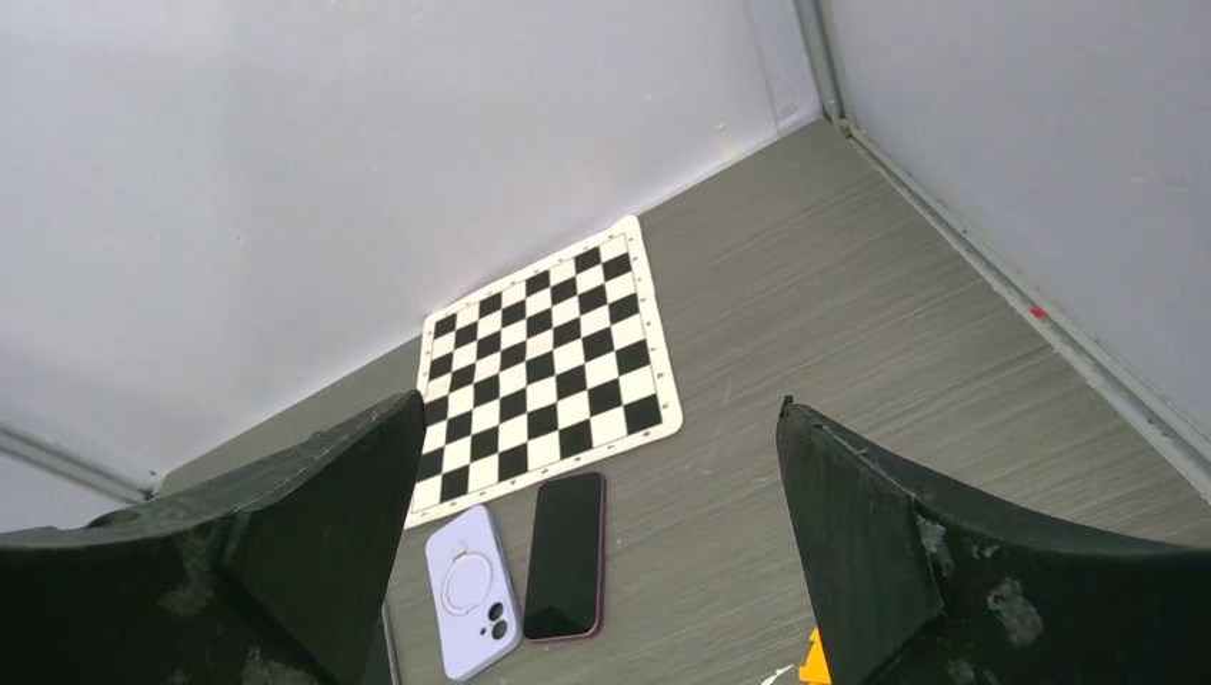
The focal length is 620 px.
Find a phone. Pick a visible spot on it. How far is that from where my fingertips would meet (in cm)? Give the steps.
Where the fingertips would meet: at (596, 414), depth ~ 14.9 cm
Phone: at (561, 617), depth ~ 50.7 cm
Ahead = object depth - fingertip depth = 50.7 - 14.9 = 35.8 cm
Right of the fingertips ~ -3.6 cm
Down from the fingertips ~ 20.8 cm
Distance = sqrt(ahead**2 + right**2 + down**2) = sqrt(35.8**2 + (-3.6)**2 + 20.8**2) = 41.6 cm
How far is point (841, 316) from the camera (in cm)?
56.4
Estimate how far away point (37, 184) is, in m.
0.660
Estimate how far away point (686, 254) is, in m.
0.708
